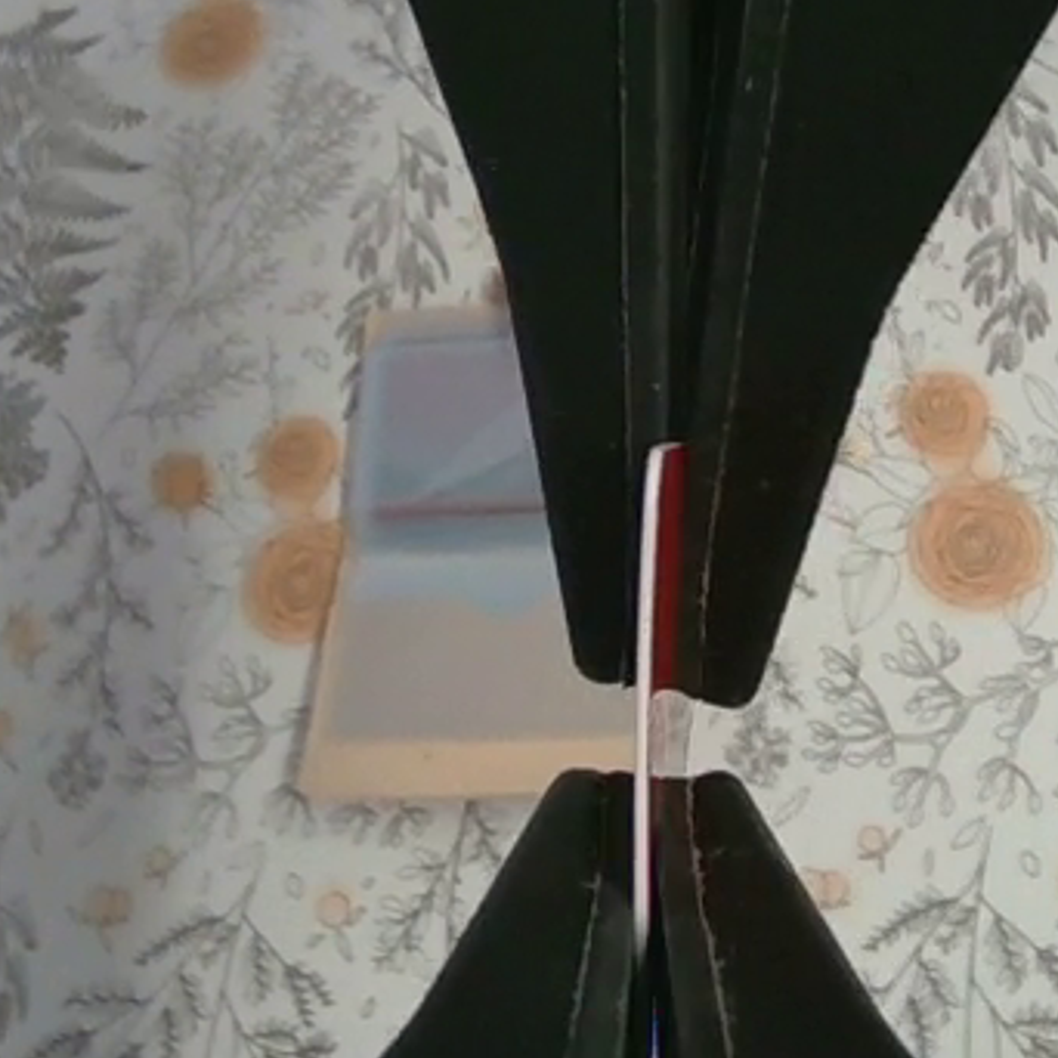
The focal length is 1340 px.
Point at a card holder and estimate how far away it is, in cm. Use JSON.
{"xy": [440, 660], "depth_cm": 39.7}
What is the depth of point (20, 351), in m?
0.460
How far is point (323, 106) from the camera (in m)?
0.483
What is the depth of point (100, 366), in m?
0.453
